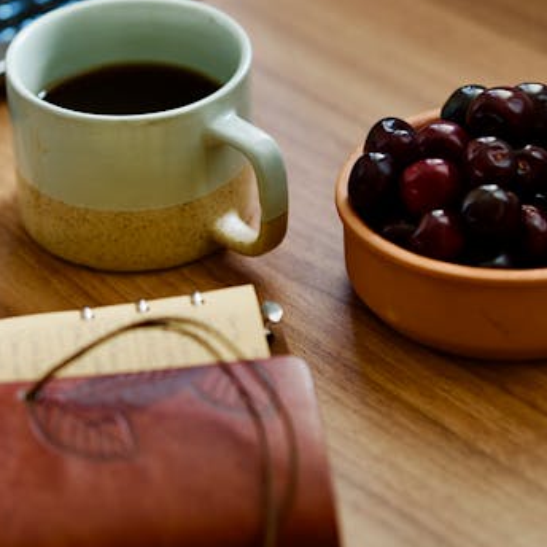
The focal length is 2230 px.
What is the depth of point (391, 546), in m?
0.68
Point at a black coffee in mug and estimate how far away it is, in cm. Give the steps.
Position in the image: (131, 88)
Opposite edges: (40, 94), (220, 83)
Span in pixels = sqrt((220 - 40)**2 + (94 - 83)**2) = 180 px
True span ~ 6.5 cm
Distance from the camera = focal length * true span / span in pixels = 2230 * 6.5 / 180 = 80.5 cm
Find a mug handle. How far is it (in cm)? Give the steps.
Position in the image: (264, 183)
Opposite edges: (244, 118), (261, 253)
Span in pixels = sqrt((261 - 244)**2 + (253 - 118)**2) = 136 px
True span ~ 4.6 cm
Distance from the camera = focal length * true span / span in pixels = 2230 * 4.6 / 136 = 75.4 cm
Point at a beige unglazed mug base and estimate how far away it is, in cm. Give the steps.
Position in the image: (135, 226)
Opposite edges: (31, 232), (250, 220)
Span in pixels = sqrt((250 - 31)**2 + (232 - 220)**2) = 219 px
True span ~ 7.7 cm
Distance from the camera = focal length * true span / span in pixels = 2230 * 7.7 / 219 = 78.4 cm
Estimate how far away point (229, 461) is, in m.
0.66
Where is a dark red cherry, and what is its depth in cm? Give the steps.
Position in the image: (372, 185)
Opposite edges: (369, 223), (376, 151)
Span in pixels = sqrt((376 - 369)**2 + (223 - 151)**2) = 72 px
True span ~ 2.4 cm
Distance from the camera = focal length * true span / span in pixels = 2230 * 2.4 / 72 = 74.3 cm
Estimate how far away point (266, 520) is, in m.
0.65
